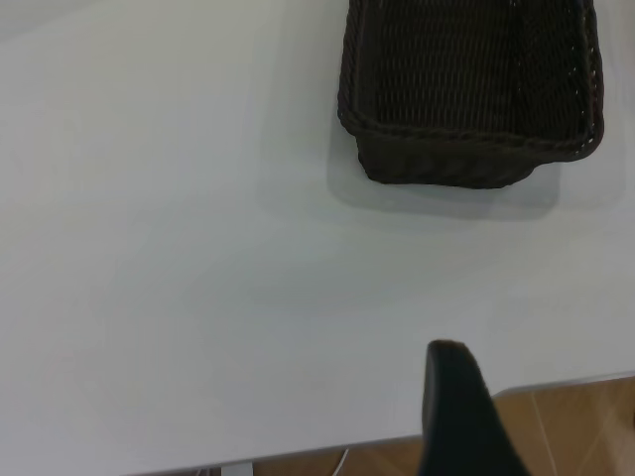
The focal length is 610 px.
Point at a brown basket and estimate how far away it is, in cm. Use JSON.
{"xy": [466, 93], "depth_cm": 57.1}
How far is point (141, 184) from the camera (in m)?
0.557
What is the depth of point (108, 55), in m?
0.629
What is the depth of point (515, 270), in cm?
50.5
